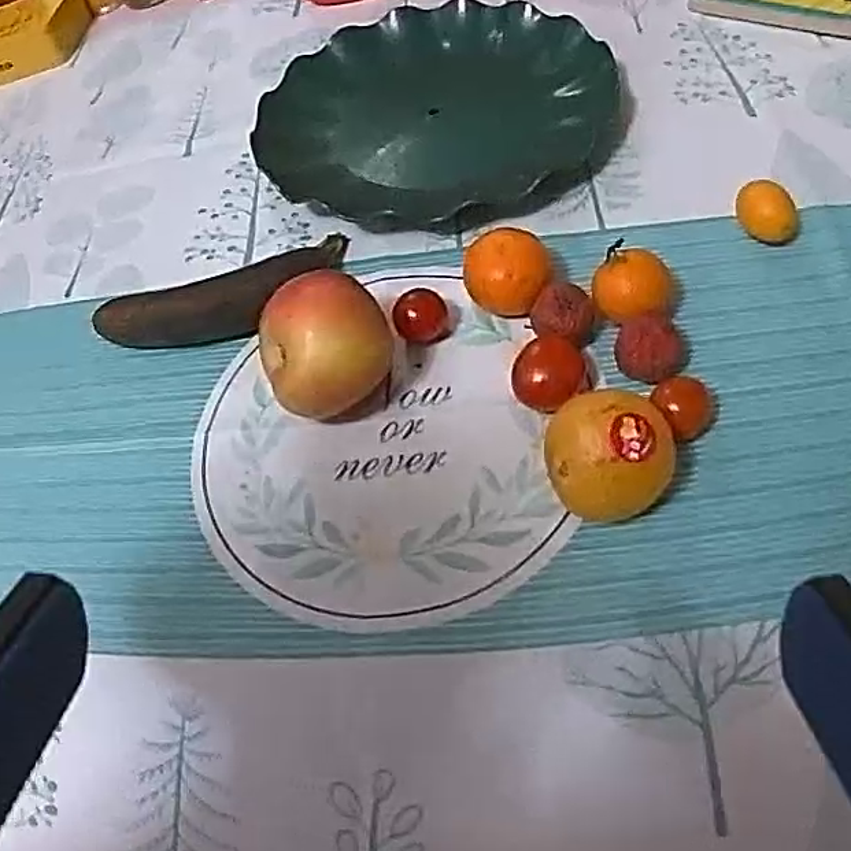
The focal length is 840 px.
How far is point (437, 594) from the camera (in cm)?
33.8
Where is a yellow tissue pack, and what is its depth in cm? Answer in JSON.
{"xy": [15, 40], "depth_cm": 70.8}
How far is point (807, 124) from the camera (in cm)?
48.2
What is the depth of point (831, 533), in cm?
31.8
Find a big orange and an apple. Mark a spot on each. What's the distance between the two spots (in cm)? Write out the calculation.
Big orange: at (502, 269), depth: about 40.5 cm
Apple: at (319, 337), depth: about 36.9 cm
Difference in the image plane: about 9.0 cm
Depth difference = 40.5 - 36.9 = 3.6 cm
Total distance = sqrt(difference in the image plane^2 + depth difference^2) = sqrt(9.0^2 + 3.6^2) = 9.7 cm
